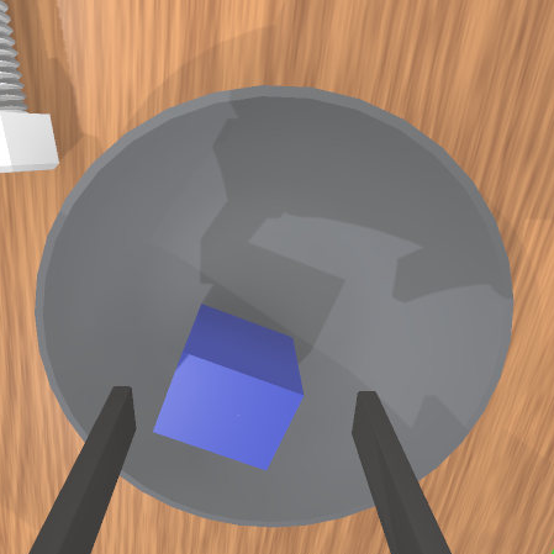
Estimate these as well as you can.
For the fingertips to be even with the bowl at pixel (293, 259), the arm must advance 0.060 m.
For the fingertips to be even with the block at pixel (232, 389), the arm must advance 0.010 m.
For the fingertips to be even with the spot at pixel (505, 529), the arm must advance 0.050 m.
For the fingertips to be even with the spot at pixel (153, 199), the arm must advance 0.051 m.
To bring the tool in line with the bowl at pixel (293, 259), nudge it right.
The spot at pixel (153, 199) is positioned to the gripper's left.
